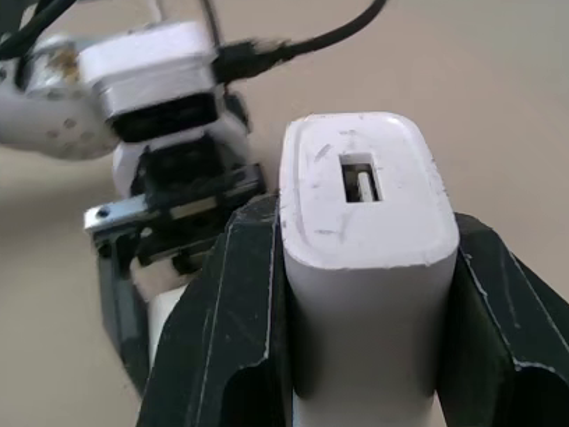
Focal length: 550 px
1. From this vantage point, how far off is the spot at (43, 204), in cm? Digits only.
35.1
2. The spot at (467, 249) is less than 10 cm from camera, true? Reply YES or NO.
YES.
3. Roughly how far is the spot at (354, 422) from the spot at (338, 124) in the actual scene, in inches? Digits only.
1.8
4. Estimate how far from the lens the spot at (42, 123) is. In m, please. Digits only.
0.297
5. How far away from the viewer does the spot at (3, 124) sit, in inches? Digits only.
11.6
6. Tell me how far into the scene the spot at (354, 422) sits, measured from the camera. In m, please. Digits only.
0.087
